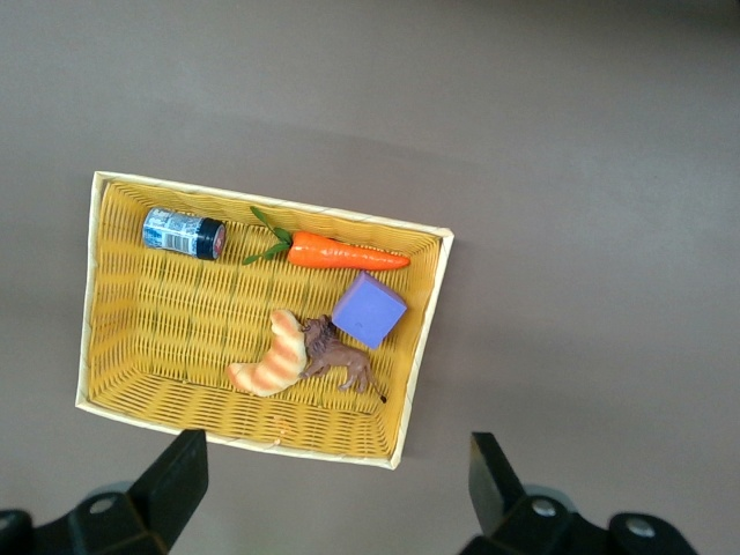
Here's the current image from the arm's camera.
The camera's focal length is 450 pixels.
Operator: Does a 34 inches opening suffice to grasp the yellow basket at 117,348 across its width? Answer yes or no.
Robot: yes
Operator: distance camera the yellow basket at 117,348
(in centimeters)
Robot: Depth: 55.0 centimeters.
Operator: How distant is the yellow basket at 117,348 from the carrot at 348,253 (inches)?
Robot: Around 12.2 inches.
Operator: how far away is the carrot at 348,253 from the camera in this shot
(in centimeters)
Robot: Approximately 53.0 centimeters.
